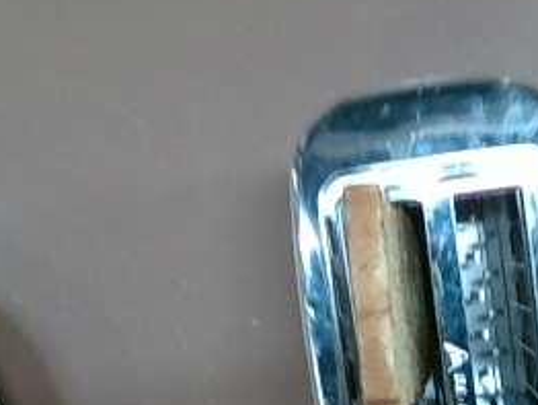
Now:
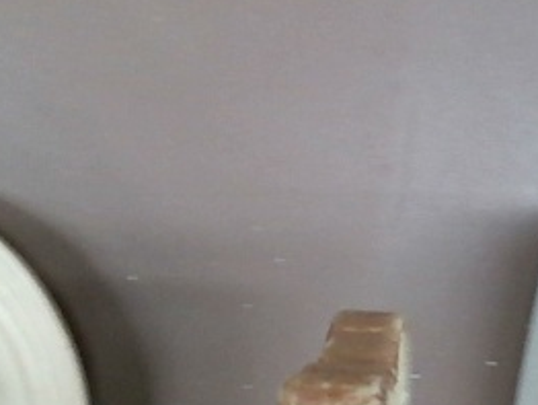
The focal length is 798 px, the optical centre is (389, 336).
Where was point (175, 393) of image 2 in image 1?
[73, 384]
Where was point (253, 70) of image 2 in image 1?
[67, 118]
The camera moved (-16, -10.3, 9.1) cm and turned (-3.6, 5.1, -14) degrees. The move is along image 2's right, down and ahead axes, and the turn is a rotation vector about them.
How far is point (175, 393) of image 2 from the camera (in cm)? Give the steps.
In image 1: (73, 384)
Lens distortion: small
With the camera's turn undone = (73, 384) rotated by (3.6, -5.1, 14) degrees = (-8, 245)
Disparity in x = -8 − 175 = -183 px
Pixels from centre = -8 − 389 = -397 px
Depth = (focal length × move right − pixels from centre × move ahead) / disparity = (798 × (-16) − (-397) × 9.1) / (-183) = (-12768 − (-3612.7)) / (-183) = -9155.3 / (-183) = 50.0 cm
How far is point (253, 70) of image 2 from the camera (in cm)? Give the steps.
In image 1: (67, 118)
Lens distortion: small
With the camera's turn undone = (67, 118) rotated by (3.6, -5.1, 14) degrees = (47, -32)
Disparity in x = 47 − 253 = -206 px
Pixels from centre = 47 − 389 = -342 px
Depth = (focal length × move right − pixels from centre × move ahead) / disparity = (798 × (-16) − (-342) × 9.1) / (-206) = (-12768 − (-3112.2)) / (-206) = -9655.8 / (-206) = 46.9 cm
